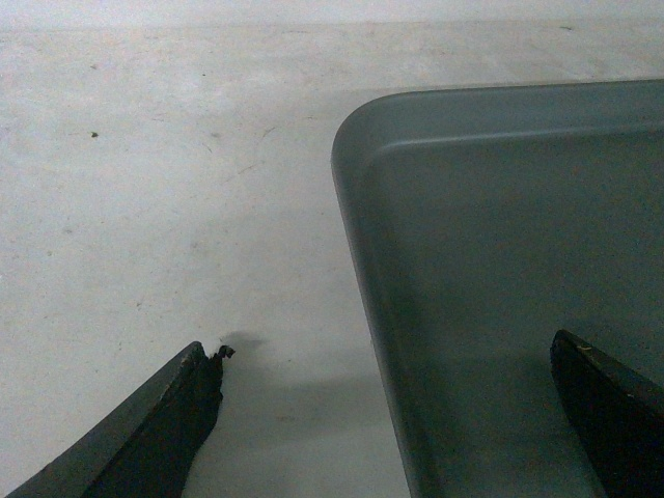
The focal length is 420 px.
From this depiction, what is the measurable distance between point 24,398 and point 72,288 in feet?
0.105

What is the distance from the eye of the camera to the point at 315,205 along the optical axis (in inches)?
5.75

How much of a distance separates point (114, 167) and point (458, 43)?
187mm

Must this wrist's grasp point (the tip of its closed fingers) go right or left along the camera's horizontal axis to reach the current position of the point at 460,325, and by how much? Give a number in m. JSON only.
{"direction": "right", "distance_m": 0.025}

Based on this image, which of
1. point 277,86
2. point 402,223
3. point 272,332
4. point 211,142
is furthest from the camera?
point 277,86

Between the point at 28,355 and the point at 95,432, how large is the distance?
5.5 cm

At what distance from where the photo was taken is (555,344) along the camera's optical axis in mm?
92

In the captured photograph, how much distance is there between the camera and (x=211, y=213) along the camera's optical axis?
0.465 feet

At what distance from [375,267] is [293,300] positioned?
2.6 centimetres

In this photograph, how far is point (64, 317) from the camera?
0.378 ft

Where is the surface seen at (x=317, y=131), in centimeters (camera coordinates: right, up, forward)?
(-0.8, 5.3, 17.4)

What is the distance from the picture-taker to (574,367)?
8.9cm

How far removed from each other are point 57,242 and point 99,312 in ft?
0.106

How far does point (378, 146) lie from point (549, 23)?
0.579ft

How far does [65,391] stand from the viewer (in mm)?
103

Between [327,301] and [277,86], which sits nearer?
[327,301]

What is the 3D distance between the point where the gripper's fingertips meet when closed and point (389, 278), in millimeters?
29

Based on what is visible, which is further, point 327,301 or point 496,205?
point 496,205

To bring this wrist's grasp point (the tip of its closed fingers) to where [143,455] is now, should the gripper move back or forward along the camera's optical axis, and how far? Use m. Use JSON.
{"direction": "back", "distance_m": 0.028}

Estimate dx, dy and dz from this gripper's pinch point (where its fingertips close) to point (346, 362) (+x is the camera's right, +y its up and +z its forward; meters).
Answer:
(-0.006, -0.005, 0.010)

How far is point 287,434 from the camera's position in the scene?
0.325 feet

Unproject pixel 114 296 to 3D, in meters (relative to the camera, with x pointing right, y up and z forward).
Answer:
(-0.064, -0.011, 0.120)

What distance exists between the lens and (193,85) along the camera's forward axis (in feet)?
0.614

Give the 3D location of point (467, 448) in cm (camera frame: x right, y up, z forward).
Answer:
(2.9, -4.3, 9.3)

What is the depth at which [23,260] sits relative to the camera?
12.6 cm

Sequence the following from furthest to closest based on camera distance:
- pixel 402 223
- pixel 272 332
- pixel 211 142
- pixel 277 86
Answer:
pixel 277 86, pixel 211 142, pixel 402 223, pixel 272 332

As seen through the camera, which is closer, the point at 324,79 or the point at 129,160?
the point at 129,160
